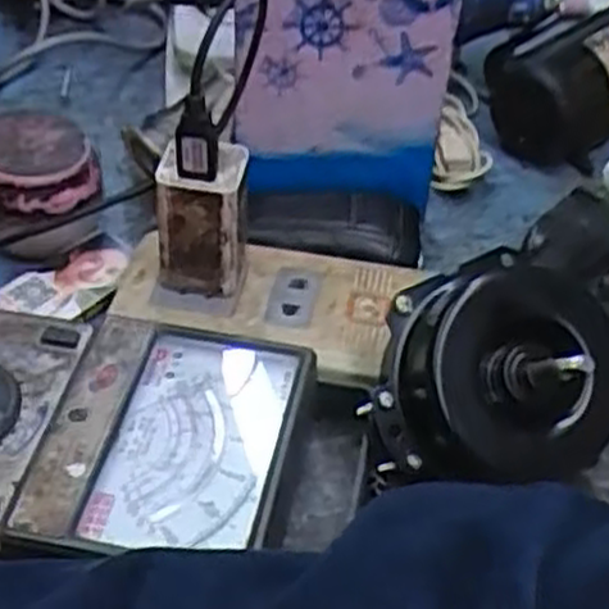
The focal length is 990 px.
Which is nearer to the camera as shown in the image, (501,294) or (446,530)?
(446,530)

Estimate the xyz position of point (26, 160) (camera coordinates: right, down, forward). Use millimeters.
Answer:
(-131, -67, 474)

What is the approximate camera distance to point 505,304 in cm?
36.1

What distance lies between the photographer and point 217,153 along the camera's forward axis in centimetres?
39.7

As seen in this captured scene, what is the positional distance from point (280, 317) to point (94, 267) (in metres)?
0.11

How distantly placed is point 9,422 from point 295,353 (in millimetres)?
113

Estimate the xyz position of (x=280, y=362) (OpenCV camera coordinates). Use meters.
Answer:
(-0.010, 0.023, 0.400)

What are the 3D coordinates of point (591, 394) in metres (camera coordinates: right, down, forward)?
(0.106, 0.033, 0.362)

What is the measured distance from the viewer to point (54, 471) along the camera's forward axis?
34.4cm

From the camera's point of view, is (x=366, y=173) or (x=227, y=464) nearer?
(x=227, y=464)

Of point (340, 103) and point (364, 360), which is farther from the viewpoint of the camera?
point (340, 103)

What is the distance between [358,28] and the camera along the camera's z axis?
1.455ft

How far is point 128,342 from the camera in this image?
1.291 ft

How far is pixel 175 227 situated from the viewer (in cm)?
41.5

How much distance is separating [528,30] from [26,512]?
43.7 cm

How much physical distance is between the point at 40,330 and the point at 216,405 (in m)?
0.08

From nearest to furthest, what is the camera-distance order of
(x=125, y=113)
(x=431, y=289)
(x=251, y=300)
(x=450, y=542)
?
(x=450, y=542) → (x=431, y=289) → (x=251, y=300) → (x=125, y=113)

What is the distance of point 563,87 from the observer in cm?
55.8

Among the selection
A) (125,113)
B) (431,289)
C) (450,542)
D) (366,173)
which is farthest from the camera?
(125,113)

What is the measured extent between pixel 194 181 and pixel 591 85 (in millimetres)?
273

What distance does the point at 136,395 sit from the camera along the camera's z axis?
0.38 m

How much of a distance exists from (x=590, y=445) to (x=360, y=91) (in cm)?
19.7

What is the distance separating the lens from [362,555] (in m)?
0.21
